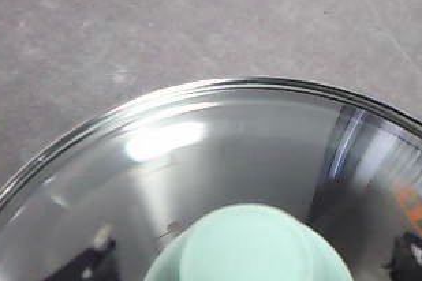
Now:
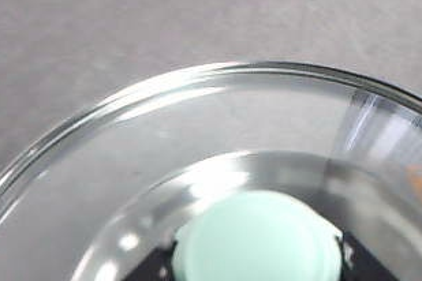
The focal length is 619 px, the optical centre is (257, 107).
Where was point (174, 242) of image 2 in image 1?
moved
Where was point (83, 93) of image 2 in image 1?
[28, 37]
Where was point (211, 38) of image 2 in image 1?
out of view
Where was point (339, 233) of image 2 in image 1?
moved
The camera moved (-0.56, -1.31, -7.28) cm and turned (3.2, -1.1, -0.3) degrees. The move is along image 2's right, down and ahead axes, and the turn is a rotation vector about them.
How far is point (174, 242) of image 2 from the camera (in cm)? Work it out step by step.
Same point in image 1: it moved, so can't triangulate
Estimated depth ≈ 11.6 cm
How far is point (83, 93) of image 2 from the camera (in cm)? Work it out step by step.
Same point in image 1: (28, 37)
Lens distortion: small
With the camera's turn undone = (28, 37) rotated by (-3.2, 1.1, 0.3) degrees = (43, 71)
Disparity in x = 43 - 83 = -40 px
Pixels from centre = 43 - 257 = -214 px
Depth = (focal length · move right - pixels from centre · move ahead) / disparity = (619 · (-0.56) - (-214) · (-7.28)) / (-40) = (-346.64 - 1557.92) / (-40) = -1904.56 / (-40) = 47.6 cm
